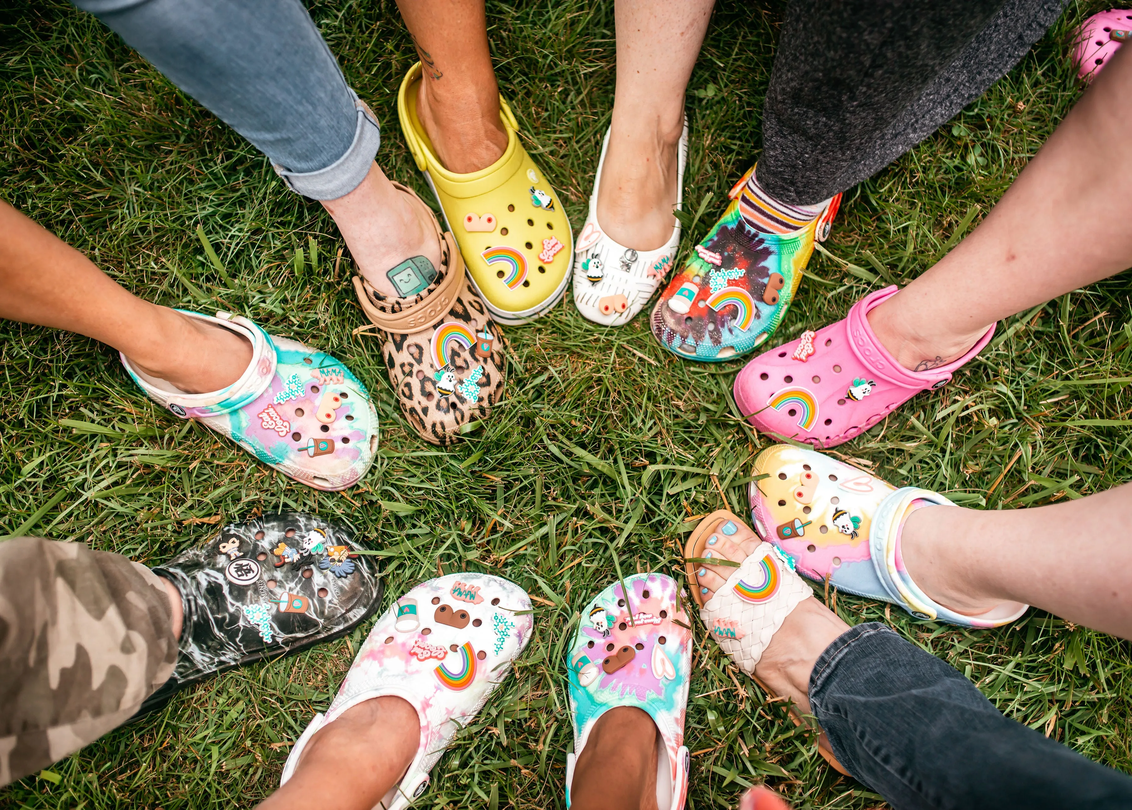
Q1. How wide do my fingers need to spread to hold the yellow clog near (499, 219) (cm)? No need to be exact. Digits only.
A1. 9

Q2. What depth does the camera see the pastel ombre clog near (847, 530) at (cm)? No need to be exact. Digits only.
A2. 60

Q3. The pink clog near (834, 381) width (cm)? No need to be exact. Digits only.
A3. 10

